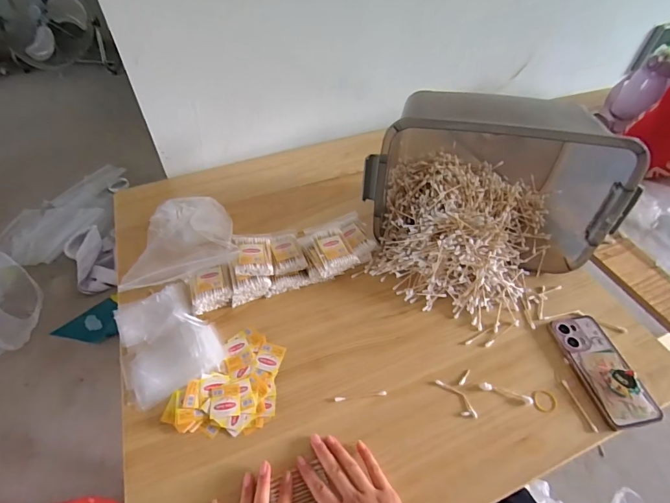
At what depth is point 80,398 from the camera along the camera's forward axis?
1053 millimetres

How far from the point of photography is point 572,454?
47.6cm

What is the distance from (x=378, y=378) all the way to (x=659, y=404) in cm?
38.9

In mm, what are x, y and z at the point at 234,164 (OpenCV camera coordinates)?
(-239, -206, 885)

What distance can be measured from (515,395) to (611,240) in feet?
1.400

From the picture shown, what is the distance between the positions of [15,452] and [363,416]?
0.970 m

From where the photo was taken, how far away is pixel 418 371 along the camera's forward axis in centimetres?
54.1

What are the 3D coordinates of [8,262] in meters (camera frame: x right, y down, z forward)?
(-1.032, 0.034, 1.172)

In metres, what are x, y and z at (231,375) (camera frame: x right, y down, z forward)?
(-0.151, 0.180, 0.538)

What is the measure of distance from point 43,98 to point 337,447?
8.356ft

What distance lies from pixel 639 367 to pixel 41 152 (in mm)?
2262

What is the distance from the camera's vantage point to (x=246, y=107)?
82.4 centimetres

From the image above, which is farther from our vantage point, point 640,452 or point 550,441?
point 640,452

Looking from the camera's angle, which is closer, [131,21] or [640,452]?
[131,21]

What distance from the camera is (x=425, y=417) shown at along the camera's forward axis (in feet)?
1.648

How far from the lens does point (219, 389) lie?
521mm

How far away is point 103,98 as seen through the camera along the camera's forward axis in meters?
2.073

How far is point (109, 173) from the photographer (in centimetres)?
167.4

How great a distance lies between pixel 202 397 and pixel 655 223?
90.6 cm

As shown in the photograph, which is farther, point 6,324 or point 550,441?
point 6,324

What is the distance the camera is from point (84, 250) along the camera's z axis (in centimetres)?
133.9

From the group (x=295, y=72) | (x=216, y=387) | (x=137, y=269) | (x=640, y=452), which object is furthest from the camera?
(x=640, y=452)

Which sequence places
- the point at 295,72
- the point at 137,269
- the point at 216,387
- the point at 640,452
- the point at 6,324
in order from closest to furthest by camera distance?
the point at 216,387, the point at 137,269, the point at 295,72, the point at 640,452, the point at 6,324
